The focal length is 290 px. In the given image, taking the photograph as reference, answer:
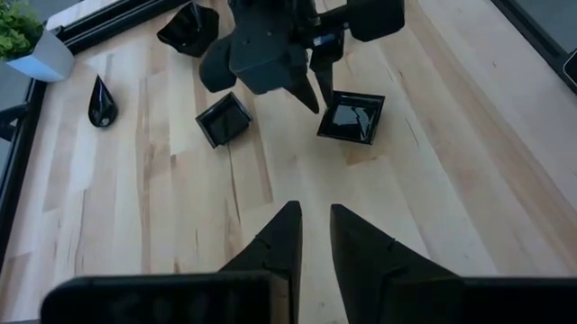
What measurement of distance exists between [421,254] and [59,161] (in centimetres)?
53.5

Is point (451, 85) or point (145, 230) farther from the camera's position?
point (145, 230)

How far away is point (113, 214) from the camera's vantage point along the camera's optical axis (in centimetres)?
38.5

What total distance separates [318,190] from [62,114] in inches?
19.26

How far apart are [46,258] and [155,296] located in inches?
18.97

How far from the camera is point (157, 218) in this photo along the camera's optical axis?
362 millimetres

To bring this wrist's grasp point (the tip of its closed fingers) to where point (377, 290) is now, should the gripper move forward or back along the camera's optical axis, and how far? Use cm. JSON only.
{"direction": "back", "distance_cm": 4.7}

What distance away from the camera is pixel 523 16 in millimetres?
325

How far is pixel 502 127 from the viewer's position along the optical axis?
0.939 ft

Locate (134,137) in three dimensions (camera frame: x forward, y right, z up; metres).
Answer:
(0.433, -0.233, 0.041)

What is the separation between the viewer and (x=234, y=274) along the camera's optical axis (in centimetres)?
3.8

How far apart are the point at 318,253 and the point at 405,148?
0.464 feet

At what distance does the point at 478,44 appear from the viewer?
0.331 meters

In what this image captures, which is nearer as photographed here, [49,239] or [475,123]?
[475,123]

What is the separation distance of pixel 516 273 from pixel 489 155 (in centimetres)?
10.7

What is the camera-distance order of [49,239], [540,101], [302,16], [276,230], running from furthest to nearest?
1. [49,239]
2. [540,101]
3. [302,16]
4. [276,230]

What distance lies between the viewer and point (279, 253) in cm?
6.7

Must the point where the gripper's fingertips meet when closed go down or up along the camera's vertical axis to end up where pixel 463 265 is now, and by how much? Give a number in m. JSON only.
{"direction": "down", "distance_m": 0.068}

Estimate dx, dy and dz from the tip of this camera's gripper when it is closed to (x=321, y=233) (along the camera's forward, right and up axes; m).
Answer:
(0.186, 0.021, -0.050)

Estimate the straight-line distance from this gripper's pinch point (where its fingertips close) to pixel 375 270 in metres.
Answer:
0.048

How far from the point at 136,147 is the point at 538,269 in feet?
1.572

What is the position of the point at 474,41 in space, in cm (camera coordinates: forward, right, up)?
(33.3, 21.2, 14.2)

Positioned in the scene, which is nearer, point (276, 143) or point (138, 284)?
point (138, 284)

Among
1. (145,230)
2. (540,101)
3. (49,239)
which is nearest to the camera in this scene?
(540,101)

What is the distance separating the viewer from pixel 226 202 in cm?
34.2

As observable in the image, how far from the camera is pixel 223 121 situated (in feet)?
1.254

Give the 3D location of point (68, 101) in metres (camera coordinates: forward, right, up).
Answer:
(0.522, -0.401, 0.115)
